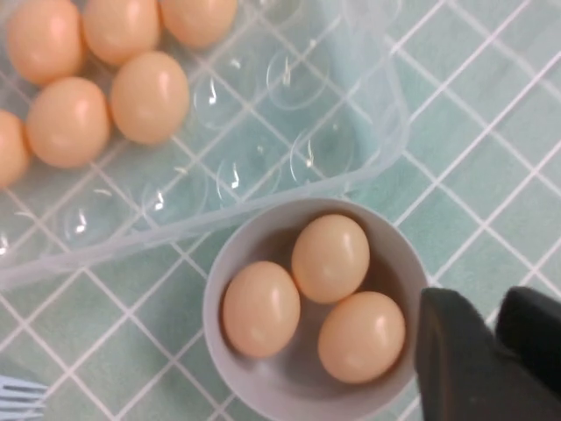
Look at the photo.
Where in the image can you see the grey-lilac bowl? Answer: (229, 274)
How far apart are the spot at pixel (245, 374) and the spot at pixel (258, 105) in real space, point to point? Report lengths in millimeters. No need to be exact. Just the number. Answer: 166
